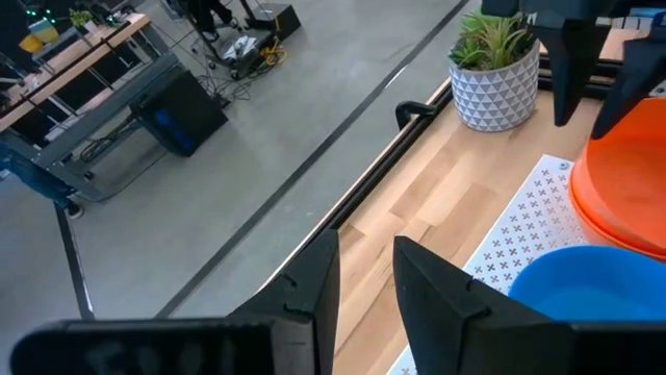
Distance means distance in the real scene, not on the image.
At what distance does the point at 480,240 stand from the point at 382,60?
2.238m

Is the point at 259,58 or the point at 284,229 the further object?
the point at 259,58

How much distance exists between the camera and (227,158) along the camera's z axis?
2.395 metres

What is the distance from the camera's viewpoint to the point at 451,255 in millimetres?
470

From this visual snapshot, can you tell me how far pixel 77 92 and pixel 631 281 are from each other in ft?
9.942

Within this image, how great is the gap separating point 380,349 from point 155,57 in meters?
2.814

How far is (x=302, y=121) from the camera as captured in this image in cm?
234.2

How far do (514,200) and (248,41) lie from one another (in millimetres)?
3249

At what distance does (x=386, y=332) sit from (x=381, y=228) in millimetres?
160

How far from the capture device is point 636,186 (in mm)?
265

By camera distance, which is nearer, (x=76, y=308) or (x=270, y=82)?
(x=76, y=308)

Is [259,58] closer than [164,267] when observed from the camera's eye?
No

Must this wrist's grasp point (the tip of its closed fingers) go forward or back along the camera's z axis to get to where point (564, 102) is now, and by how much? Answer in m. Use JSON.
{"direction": "forward", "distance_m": 0.143}

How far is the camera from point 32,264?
251.3 cm

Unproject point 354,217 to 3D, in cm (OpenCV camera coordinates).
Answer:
(3.1, 4.5, 57.4)

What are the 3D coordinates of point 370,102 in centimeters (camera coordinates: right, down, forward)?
(22.8, -57.3, 218.9)

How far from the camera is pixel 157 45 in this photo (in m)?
2.513

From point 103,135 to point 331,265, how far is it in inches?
129.57

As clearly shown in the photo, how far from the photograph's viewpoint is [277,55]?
10.006ft

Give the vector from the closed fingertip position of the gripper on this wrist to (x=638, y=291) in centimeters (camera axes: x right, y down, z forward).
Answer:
(20.1, 5.1, 12.3)

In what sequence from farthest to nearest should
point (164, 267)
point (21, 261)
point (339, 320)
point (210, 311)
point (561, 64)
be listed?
point (21, 261) → point (164, 267) → point (210, 311) → point (339, 320) → point (561, 64)

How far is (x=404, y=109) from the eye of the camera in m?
0.654

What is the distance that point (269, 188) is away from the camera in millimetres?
2042

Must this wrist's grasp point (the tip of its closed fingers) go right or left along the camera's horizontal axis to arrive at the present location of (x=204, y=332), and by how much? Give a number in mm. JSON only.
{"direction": "left", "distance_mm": 24}

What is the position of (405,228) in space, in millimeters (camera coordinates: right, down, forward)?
(108, 58, 523)

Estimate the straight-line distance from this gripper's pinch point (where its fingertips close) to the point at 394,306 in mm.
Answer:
381

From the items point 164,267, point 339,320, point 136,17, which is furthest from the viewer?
point 136,17
